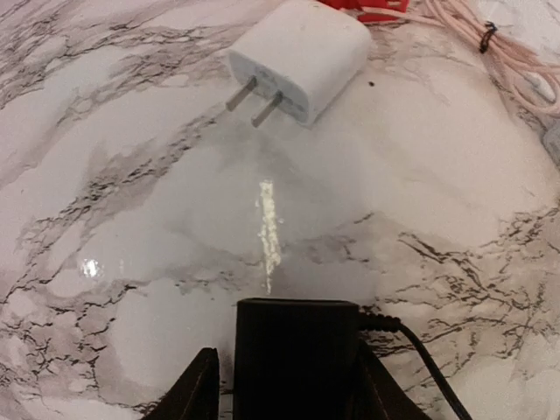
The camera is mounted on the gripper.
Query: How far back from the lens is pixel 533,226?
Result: 0.101 m.
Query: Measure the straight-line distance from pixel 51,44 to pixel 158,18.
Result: 0.093 m.
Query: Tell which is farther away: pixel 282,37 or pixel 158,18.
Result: Pixel 158,18.
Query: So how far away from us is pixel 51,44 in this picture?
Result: 0.154 m.
